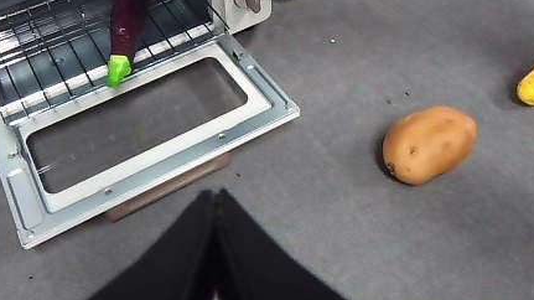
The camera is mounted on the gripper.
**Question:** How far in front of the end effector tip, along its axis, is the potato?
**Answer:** Estimated 36.5 cm.

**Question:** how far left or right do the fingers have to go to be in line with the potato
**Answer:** 19.6 cm right.

